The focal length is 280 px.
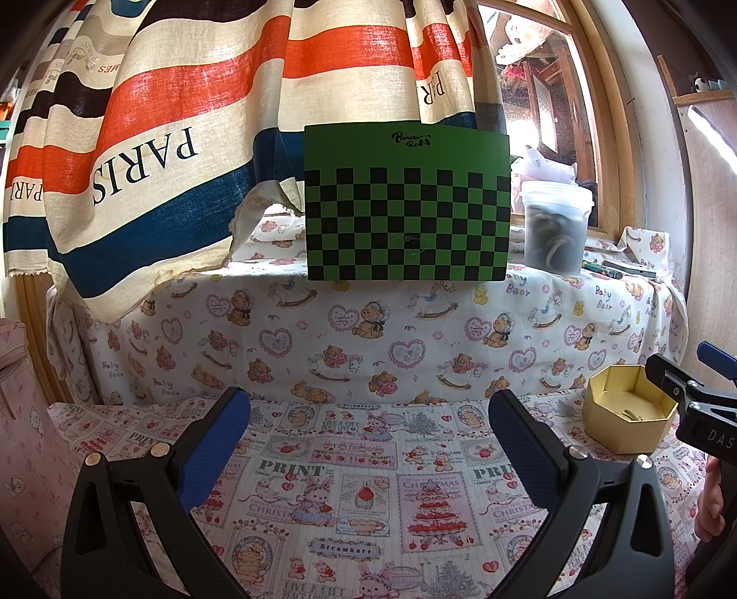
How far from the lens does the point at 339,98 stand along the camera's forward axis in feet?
0.89

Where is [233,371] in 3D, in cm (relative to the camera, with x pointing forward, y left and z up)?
(28.5, 14.8, -7.0)

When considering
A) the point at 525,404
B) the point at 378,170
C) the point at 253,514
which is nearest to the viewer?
the point at 253,514

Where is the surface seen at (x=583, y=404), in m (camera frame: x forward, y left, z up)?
(0.243, -0.252, -0.113)

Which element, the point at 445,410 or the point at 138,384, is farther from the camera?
the point at 138,384

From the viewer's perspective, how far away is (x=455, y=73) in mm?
240

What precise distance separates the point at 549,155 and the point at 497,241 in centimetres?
95.6

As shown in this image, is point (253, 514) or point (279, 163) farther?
point (279, 163)

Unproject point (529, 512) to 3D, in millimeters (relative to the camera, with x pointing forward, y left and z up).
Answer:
(141, -120, -150)

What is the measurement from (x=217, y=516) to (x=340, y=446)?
0.12 metres

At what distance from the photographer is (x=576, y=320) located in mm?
263

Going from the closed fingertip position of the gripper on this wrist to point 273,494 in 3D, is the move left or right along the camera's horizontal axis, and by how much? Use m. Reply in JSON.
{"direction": "left", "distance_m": 0.069}

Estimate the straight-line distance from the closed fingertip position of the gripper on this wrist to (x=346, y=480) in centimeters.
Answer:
11.4

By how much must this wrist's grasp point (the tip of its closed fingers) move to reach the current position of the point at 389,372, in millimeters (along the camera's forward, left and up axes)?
(152, -23, -31)

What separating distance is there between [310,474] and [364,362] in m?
0.12

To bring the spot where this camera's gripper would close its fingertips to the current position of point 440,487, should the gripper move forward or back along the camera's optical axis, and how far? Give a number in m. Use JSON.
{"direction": "forward", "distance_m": 0.051}

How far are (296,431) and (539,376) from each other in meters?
0.28

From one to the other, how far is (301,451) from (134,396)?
0.31m

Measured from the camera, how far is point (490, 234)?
217 mm

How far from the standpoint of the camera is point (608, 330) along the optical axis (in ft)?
0.85

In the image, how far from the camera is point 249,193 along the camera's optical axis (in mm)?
208

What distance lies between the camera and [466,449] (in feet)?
0.72

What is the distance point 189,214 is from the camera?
22.6 centimetres

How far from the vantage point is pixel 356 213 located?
214 millimetres

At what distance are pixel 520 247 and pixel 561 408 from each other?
21.7 cm

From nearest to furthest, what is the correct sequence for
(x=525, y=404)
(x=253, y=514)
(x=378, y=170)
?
(x=253, y=514) → (x=378, y=170) → (x=525, y=404)

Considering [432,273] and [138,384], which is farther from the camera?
[138,384]
